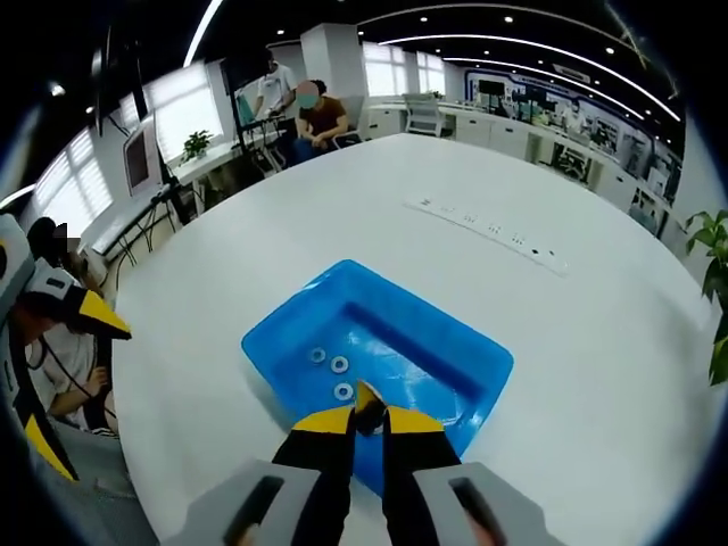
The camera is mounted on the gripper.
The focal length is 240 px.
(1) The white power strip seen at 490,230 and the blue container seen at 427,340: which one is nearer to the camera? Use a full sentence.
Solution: Of the two, the white power strip seen at 490,230 and the blue container seen at 427,340, the one nearest the camera is the blue container.
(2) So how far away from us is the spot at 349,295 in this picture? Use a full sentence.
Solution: The range from the camera to the spot at 349,295 is 0.229 meters.
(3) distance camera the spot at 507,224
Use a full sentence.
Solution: Along the camera's viewing axis, the spot at 507,224 is 0.332 meters out.
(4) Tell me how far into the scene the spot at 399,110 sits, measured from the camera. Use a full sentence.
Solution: The spot at 399,110 is at a depth of 1.980 meters.
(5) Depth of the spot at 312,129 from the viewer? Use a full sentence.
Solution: The distance between the lens and the spot at 312,129 is 1.685 meters.
